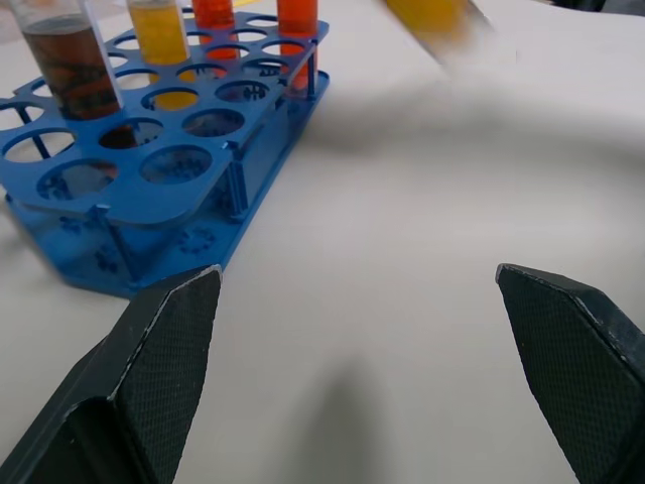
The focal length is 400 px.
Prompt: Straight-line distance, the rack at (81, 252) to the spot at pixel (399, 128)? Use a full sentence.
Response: The Euclidean distance from the rack at (81, 252) to the spot at pixel (399, 128) measures 20.2 centimeters.

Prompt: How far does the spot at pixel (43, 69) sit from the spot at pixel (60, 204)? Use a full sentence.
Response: The distance of the spot at pixel (60, 204) from the spot at pixel (43, 69) is about 7.4 centimeters.

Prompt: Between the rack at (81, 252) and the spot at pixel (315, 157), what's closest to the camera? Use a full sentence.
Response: Between the rack at (81, 252) and the spot at pixel (315, 157), the one that comes first in depth is the rack at (81, 252).

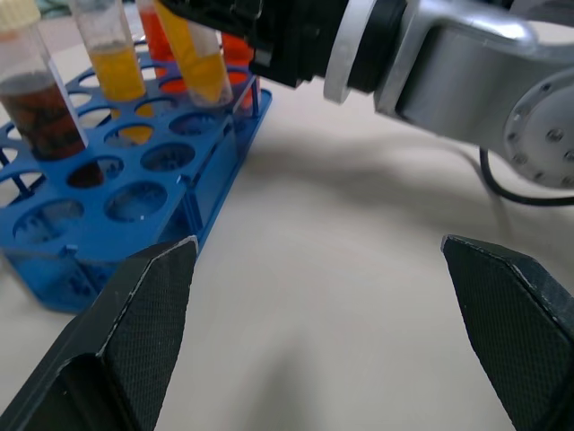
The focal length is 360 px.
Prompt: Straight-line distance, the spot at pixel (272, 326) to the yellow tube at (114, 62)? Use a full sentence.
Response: The Euclidean distance from the spot at pixel (272, 326) to the yellow tube at (114, 62) measures 19.2 centimeters.

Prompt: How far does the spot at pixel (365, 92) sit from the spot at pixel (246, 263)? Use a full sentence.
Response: The distance of the spot at pixel (246, 263) from the spot at pixel (365, 92) is about 10.9 centimeters.

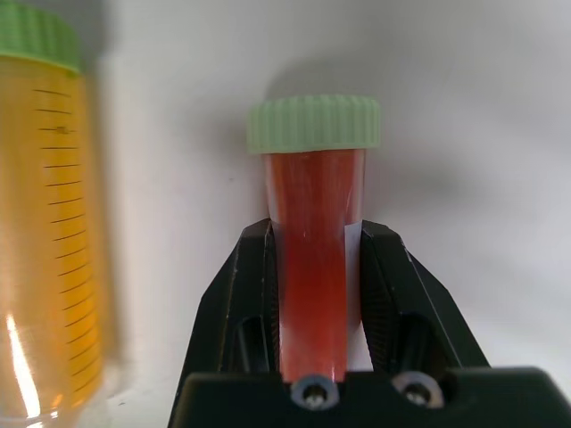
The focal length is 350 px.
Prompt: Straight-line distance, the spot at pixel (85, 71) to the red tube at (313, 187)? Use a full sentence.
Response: The Euclidean distance from the spot at pixel (85, 71) to the red tube at (313, 187) measures 7.3 centimeters.

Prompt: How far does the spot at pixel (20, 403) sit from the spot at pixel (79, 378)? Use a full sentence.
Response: The distance of the spot at pixel (79, 378) from the spot at pixel (20, 403) is about 1.4 centimeters.

